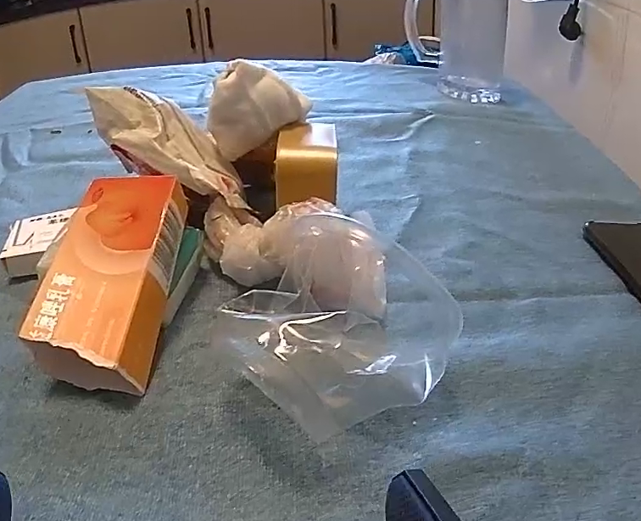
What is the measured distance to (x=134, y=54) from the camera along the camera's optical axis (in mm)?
1450

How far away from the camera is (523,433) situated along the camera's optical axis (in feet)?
0.648

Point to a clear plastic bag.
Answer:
(343, 329)

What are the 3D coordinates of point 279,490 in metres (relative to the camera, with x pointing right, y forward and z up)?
(-0.012, 0.169, -0.080)

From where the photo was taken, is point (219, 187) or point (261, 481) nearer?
point (261, 481)

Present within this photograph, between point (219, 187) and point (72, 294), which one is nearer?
point (72, 294)

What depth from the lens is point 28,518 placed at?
0.142 meters

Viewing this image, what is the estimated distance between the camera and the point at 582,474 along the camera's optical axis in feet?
0.593

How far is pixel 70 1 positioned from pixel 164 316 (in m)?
1.534

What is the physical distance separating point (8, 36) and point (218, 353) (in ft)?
5.414

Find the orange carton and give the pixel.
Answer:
(110, 287)

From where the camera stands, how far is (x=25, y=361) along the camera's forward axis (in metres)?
0.209

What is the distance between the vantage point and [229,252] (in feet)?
0.781

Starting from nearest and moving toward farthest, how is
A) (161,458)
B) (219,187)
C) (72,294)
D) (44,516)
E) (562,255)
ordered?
(44,516) → (161,458) → (72,294) → (219,187) → (562,255)

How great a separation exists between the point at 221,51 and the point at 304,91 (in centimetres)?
105.9

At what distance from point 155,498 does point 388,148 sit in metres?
0.342

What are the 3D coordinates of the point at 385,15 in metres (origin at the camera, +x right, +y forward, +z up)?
(0.229, 1.450, 0.738)

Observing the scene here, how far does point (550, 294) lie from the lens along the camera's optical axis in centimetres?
28.0

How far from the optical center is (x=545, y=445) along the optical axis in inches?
7.59
